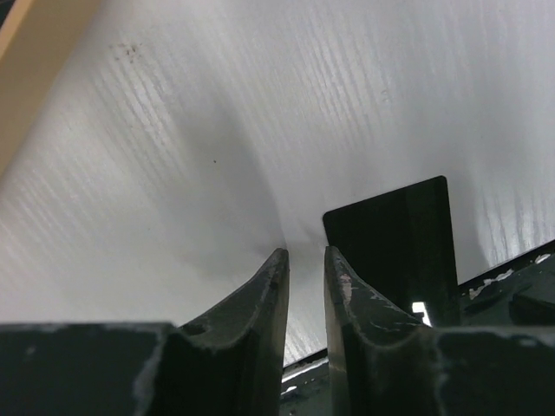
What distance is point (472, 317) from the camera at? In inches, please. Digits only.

7.0

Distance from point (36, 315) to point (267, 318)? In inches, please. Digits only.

4.0

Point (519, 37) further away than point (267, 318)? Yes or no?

Yes

